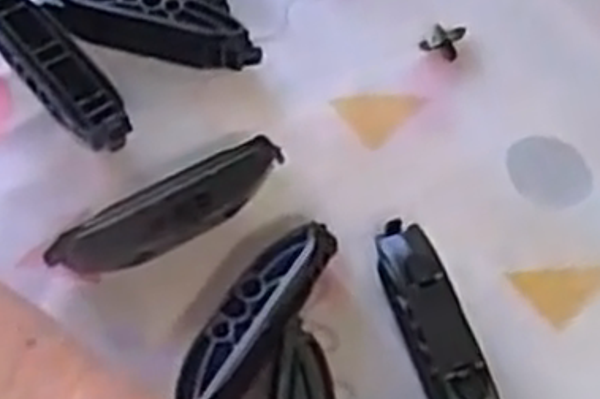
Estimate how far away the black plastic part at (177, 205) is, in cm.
37.6
